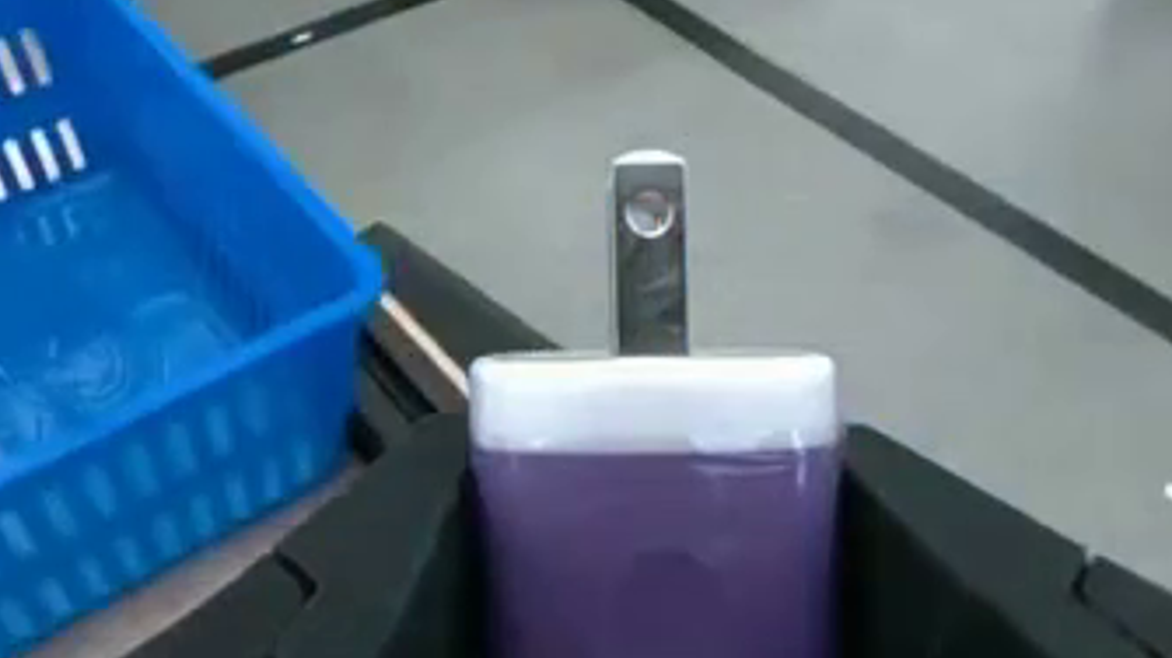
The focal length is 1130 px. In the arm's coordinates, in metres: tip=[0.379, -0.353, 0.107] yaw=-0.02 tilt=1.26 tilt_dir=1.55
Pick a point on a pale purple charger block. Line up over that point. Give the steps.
Pale purple charger block: at (652, 568)
Going straight down, the gripper lands at: (634, 456)
Offset right in the picture ≈ -0.002 m
Offset up in the picture ≈ -0.024 m
Picture right, in the arm's axes = (cos(yaw), sin(yaw)) = (cos(-0.02), sin(-0.02)) = (1.000, -0.020)
Picture up, in the arm's axes = (-sin(yaw), cos(yaw)) = (0.020, 1.000)
Move = offset right · picture right + offset up · picture up = -0.002 · (1.000, -0.020) + (-0.024) · (0.020, 1.000) = (-0.002, -0.024) m
Target = tip + move = (0.379, -0.353) + (-0.002, -0.024) = (0.377, -0.377) m
Length of the move = √((-0.002)² + (-0.024)²) = 0.024 m
Lined up before moving (within 0.02 m)? 0.024 ≥ 0.02, so no
